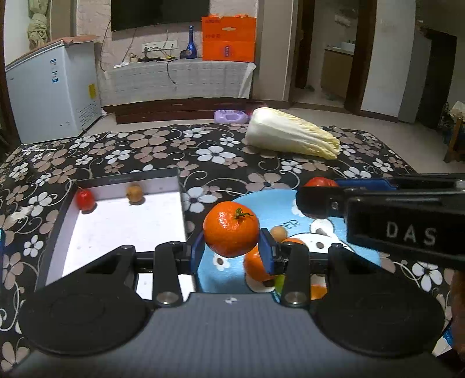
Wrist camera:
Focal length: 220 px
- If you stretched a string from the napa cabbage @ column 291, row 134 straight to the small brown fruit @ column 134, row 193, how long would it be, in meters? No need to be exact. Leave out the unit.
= 0.30
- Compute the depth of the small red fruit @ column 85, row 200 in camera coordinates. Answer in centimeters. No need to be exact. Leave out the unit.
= 27
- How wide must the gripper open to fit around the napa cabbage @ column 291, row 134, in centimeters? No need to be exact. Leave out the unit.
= 7
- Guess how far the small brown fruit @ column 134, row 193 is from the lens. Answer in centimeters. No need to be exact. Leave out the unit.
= 29
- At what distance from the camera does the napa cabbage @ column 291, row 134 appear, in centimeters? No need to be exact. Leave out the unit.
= 41
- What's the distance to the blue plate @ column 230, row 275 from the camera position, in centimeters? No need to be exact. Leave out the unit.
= 22
